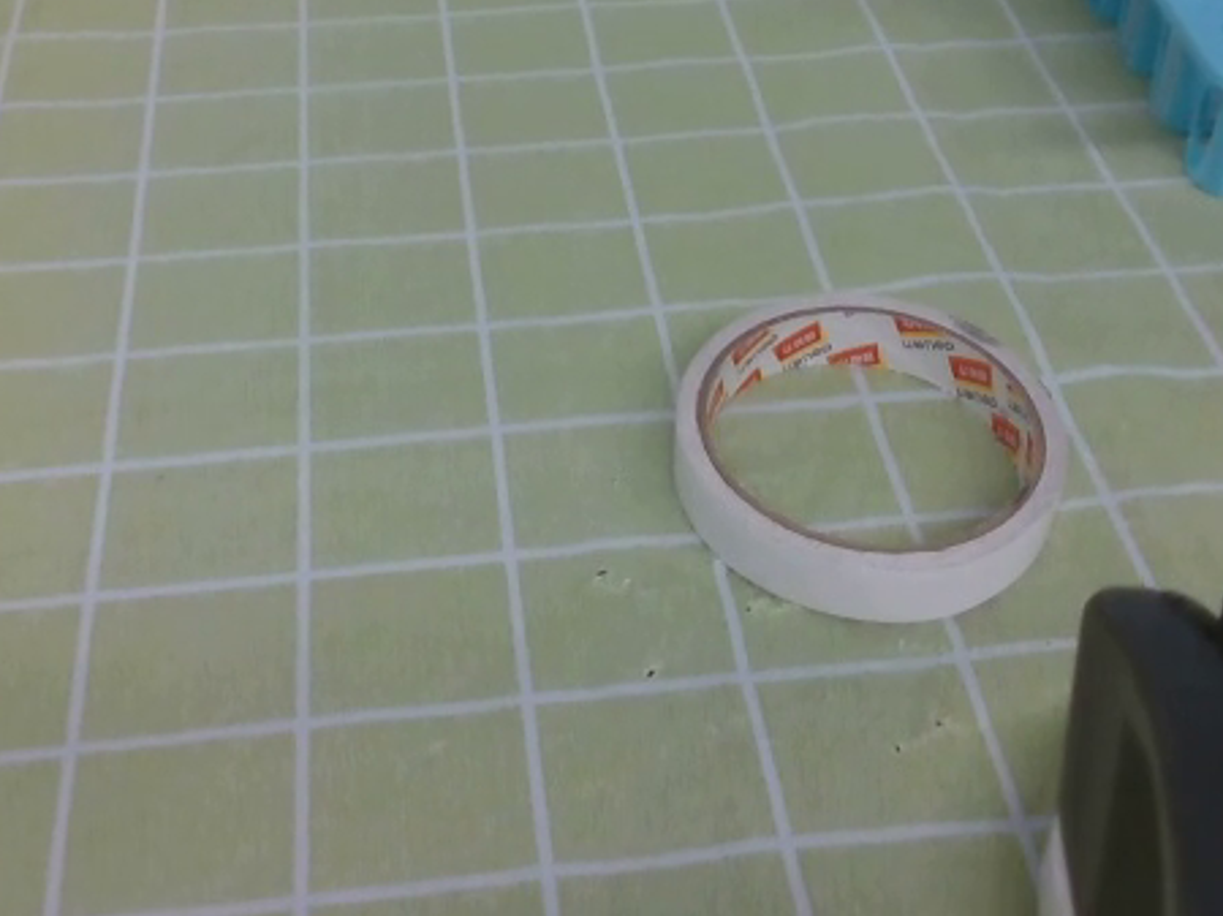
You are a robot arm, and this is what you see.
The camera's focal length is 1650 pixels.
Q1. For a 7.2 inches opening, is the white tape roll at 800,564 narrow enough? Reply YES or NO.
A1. YES

